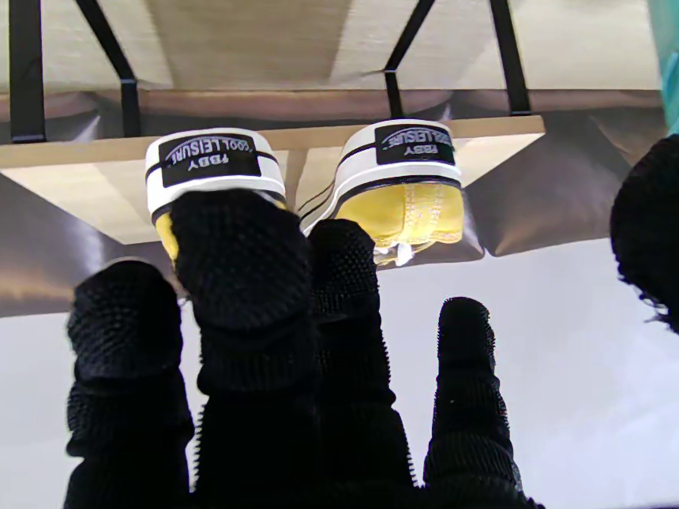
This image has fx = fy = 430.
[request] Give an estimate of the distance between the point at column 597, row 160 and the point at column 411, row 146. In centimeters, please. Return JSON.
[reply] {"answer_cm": 46.5}
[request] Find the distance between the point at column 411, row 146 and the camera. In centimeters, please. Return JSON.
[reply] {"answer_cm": 21.2}
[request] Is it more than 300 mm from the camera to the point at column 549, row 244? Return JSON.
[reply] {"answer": true}
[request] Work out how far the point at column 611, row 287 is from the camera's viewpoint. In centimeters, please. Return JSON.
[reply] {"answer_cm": 51.7}
